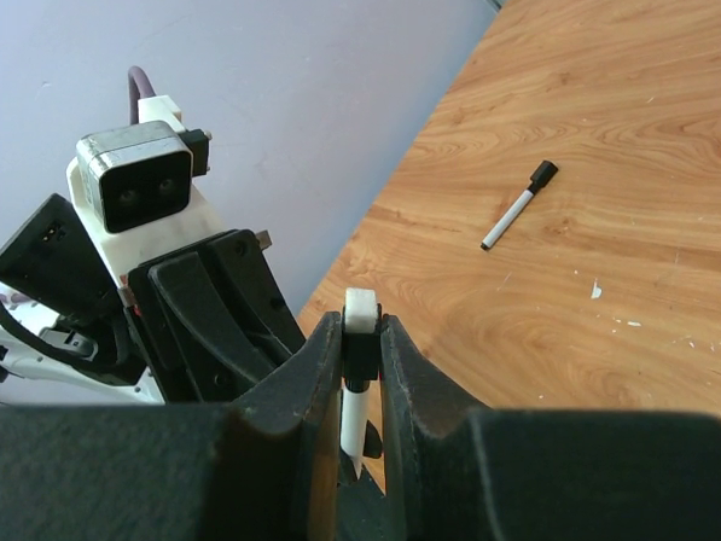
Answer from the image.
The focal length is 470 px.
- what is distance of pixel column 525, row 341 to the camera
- 36.6 centimeters.
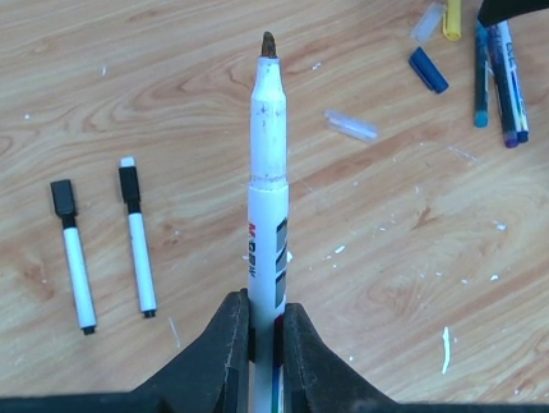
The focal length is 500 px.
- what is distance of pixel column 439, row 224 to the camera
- 38.9 centimeters.
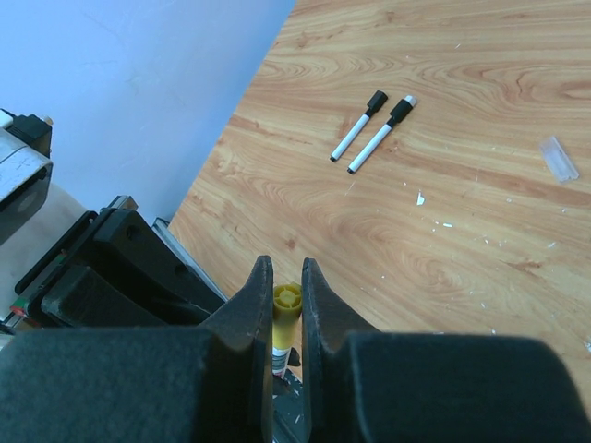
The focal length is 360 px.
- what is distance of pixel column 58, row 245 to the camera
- 16.2 centimeters.
